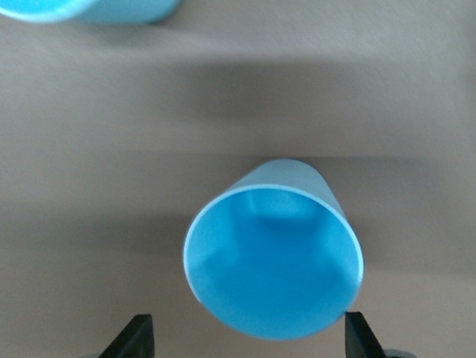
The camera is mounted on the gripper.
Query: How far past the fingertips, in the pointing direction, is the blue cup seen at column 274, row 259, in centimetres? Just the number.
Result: 4
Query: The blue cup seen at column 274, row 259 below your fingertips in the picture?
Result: no
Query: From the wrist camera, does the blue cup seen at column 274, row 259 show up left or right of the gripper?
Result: right
